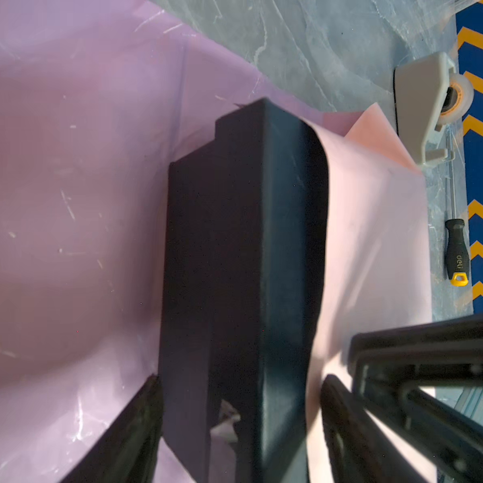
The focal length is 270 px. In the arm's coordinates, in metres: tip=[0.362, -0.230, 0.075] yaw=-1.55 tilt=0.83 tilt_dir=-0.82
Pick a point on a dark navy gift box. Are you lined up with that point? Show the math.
Dark navy gift box: at (243, 250)
Spot straight below the gripper: (241, 393)
Gap right in the picture ~ -0.008 m
Gap up in the picture ~ 0.046 m
Picture right, in the arm's axes = (cos(yaw), sin(yaw)) = (cos(-1.55), sin(-1.55)) = (0.021, -1.000)
Picture up, in the arm's axes = (-sin(yaw), cos(yaw)) = (1.000, 0.021)
Move = gap right * picture right + gap up * picture up = -0.008 * (0.021, -1.000) + 0.046 * (1.000, 0.021) = (0.046, 0.009) m
Goal = tip + move = (0.362, -0.230) + (0.046, 0.009) = (0.408, -0.221) m
Distance to move = sqrt(0.046**2 + 0.009**2) = 0.047 m
Lined up (within 0.02 m)? 0.047 >= 0.02, so no
